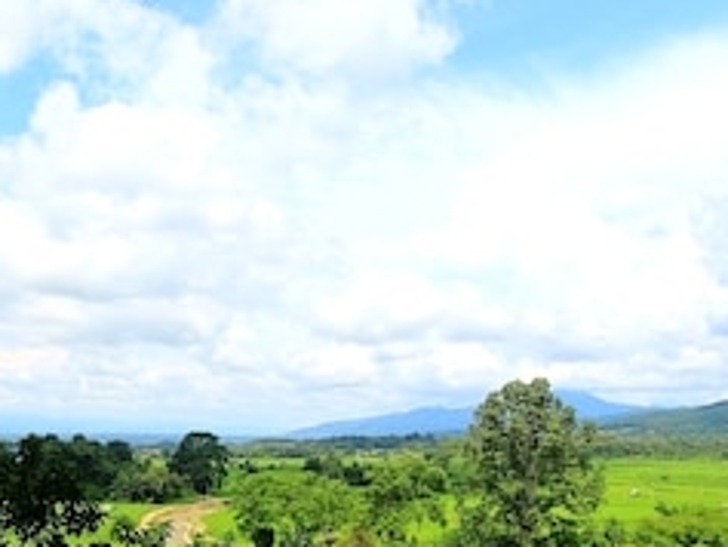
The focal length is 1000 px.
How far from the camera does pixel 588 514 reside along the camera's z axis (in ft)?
229

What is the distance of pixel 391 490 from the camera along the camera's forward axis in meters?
75.5

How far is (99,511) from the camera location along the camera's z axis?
36.6ft

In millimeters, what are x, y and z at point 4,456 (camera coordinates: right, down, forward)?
(-4040, 2050, 10679)

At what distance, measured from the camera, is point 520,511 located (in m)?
68.3

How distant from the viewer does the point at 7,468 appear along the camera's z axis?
10.5m

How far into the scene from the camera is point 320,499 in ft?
240

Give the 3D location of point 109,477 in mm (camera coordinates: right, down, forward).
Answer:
(-3291, 2638, 12414)

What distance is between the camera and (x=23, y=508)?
10.5 meters

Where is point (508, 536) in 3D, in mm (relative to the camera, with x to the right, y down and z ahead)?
(9589, 17997, 68753)

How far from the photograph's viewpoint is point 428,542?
7931 centimetres

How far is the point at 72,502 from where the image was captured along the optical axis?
35.3ft
